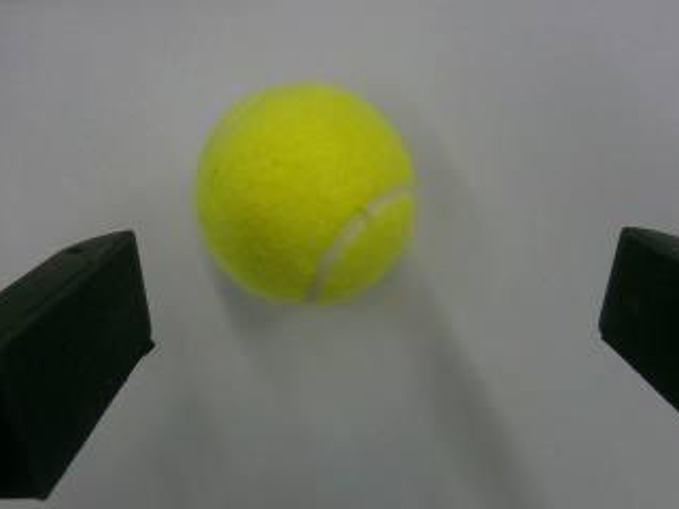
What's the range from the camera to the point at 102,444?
approximately 16 centimetres
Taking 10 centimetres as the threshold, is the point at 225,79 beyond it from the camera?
yep
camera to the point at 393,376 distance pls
approximately 16 centimetres
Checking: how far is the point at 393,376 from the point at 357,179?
approximately 8 centimetres
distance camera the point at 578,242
approximately 17 centimetres
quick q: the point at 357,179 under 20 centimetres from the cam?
yep
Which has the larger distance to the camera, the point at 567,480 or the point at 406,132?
the point at 406,132
